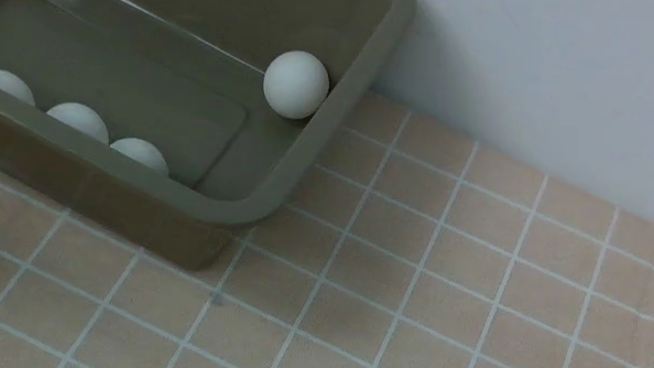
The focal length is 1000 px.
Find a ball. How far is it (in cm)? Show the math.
Pixel: (297, 76)
Edges: (296, 51), (296, 118)
Span in the image = 118 - 51 = 67 px
Actual span ≈ 3.9 cm
Depth = focal length × actual span / span in the image = 1000 × 3.9 / 67 = 58.2 cm
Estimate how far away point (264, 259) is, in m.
0.562
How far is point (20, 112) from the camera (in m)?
0.469
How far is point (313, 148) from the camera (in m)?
0.489
